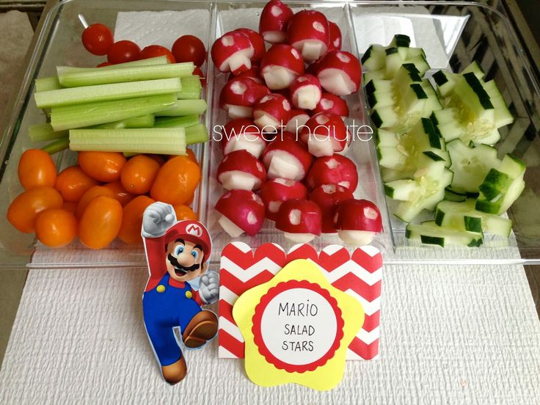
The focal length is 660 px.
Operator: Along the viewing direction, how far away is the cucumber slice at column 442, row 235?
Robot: It's 0.398 m away.
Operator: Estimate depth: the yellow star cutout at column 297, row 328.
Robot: Roughly 0.358 m.
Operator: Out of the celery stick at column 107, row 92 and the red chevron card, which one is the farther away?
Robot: The celery stick, I'd say.
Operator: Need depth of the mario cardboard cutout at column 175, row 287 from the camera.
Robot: That's 0.365 m.
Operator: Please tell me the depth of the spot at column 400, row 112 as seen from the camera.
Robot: Approximately 0.454 m.
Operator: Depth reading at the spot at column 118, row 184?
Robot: I'd estimate 0.420 m.
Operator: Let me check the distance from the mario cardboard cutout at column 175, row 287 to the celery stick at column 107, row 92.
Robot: About 0.143 m apart.
